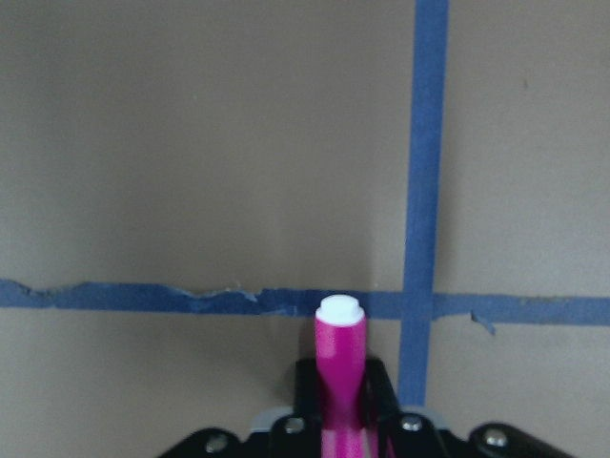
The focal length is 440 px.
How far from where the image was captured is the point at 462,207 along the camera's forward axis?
0.466 ft

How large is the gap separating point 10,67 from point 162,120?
1.96 inches

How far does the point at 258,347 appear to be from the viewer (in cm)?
15.2

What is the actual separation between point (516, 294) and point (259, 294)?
0.279ft

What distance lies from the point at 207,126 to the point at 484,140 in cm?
8.7

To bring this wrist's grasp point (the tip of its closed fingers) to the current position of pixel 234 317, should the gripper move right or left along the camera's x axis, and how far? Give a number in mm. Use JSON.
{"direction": "left", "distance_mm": 36}

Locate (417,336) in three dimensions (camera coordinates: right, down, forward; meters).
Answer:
(0.038, 0.036, 0.150)

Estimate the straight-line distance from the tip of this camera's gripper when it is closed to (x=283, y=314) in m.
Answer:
0.036

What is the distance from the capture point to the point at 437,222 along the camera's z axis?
0.143 metres

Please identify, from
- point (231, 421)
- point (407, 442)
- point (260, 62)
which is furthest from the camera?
point (231, 421)

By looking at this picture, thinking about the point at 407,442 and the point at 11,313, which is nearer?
the point at 407,442

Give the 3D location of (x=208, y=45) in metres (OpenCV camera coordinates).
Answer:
(-0.030, -0.056, 0.135)

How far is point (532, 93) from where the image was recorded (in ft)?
0.444

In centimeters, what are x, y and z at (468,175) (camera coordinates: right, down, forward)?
(5.1, -1.7, 14.0)

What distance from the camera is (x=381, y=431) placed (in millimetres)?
116

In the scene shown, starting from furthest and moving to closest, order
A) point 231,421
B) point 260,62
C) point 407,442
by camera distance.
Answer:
1. point 231,421
2. point 260,62
3. point 407,442

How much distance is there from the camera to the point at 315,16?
0.133 m

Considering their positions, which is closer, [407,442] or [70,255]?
[407,442]

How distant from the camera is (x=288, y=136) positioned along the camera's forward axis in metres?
0.140

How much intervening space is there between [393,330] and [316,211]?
0.158 ft

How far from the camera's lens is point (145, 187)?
0.471 feet

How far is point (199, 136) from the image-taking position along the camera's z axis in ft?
0.460

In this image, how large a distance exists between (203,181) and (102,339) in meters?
0.066

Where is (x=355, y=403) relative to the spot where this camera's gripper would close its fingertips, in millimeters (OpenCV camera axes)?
(4, -2, -18)

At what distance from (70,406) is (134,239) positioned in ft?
0.222
